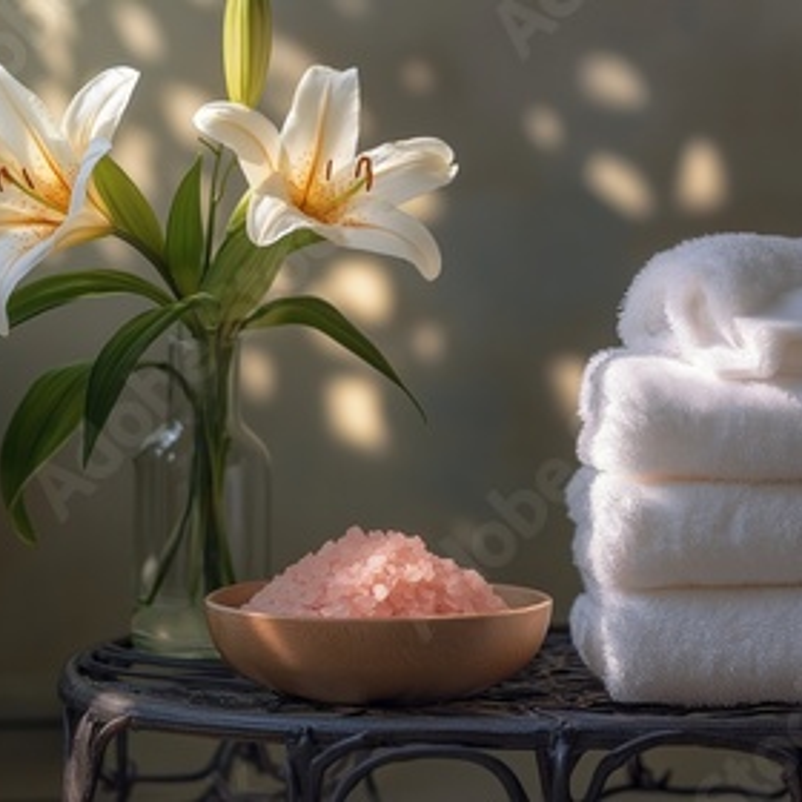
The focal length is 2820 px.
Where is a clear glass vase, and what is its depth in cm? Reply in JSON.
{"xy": [196, 499], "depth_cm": 155.4}
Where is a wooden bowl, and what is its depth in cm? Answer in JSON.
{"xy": [379, 648], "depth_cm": 137.8}
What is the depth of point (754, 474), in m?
1.398
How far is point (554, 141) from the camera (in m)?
1.757
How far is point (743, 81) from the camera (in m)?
1.769
